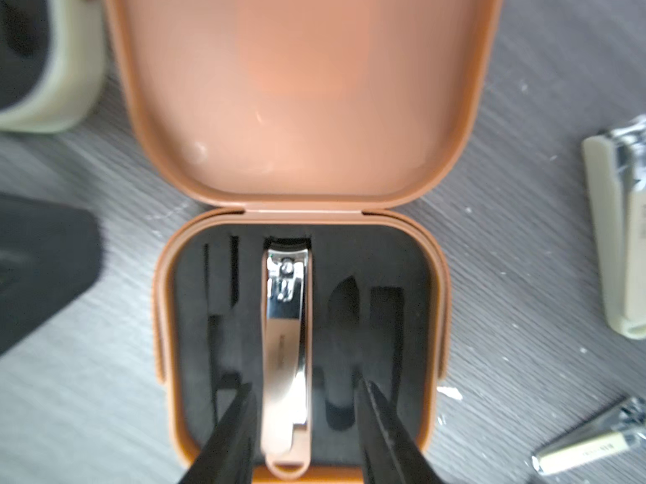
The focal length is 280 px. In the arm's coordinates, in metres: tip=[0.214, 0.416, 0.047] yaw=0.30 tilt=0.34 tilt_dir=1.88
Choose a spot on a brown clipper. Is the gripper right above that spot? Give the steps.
Brown clipper: at (286, 329)
Where the gripper would land: (321, 369)
Error right in the picture ≈ -0.012 m
Error up in the picture ≈ 0.018 m
Picture right, in the arm's axes = (cos(yaw), sin(yaw)) = (cos(0.30), sin(0.30)) = (0.955, 0.296)
Picture up, in the arm's axes = (-sin(yaw), cos(yaw)) = (-0.296, 0.955)
Move = error right · picture right + error up · picture up = -0.012 · (0.955, 0.296) + 0.018 · (-0.296, 0.955) = (-0.017, 0.014) m
New position = tip + move = (0.214, 0.416) + (-0.017, 0.014) = (0.197, 0.430) m
Length of the move = √((-0.017)² + 0.014²) = 0.022 m
Lined up (within 0.02 m)? 0.022 ≥ 0.02, so no
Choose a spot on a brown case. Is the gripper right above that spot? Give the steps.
Brown case: at (165, 329)
Where the gripper would land: (321, 369)
Error right in the picture ≈ -0.055 m
Error up in the picture ≈ 0.018 m
Picture right, in the arm's axes = (cos(yaw), sin(yaw)) = (cos(0.30), sin(0.30)) = (0.955, 0.296)
Picture up, in the arm's axes = (-sin(yaw), cos(yaw)) = (-0.296, 0.955)
Move = error right · picture right + error up · picture up = -0.055 · (0.955, 0.296) + 0.018 · (-0.296, 0.955) = (-0.058, 0.001) m
New position = tip + move = (0.214, 0.416) + (-0.058, 0.001) = (0.156, 0.417) m
Length of the move = √((-0.058)² + 0.001²) = 0.058 m
Lined up (within 0.02 m)? 0.058 ≥ 0.02, so no
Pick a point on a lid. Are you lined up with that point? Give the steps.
Lid: at (296, 111)
Where the gripper would land: (321, 369)
Error right in the picture ≈ -0.008 m
Error up in the picture ≈ 0.086 m
Picture right, in the arm's axes = (cos(yaw), sin(yaw)) = (cos(0.30), sin(0.30)) = (0.955, 0.296)
Picture up, in the arm's axes = (-sin(yaw), cos(yaw)) = (-0.296, 0.955)
Move = error right · picture right + error up · picture up = -0.008 · (0.955, 0.296) + 0.086 · (-0.296, 0.955) = (-0.033, 0.080) m
New position = tip + move = (0.214, 0.416) + (-0.033, 0.080) = (0.181, 0.496) m
Length of the move = √((-0.033)² + 0.080²) = 0.087 m
Lined up (within 0.02 m)? 0.087 ≥ 0.02, so no
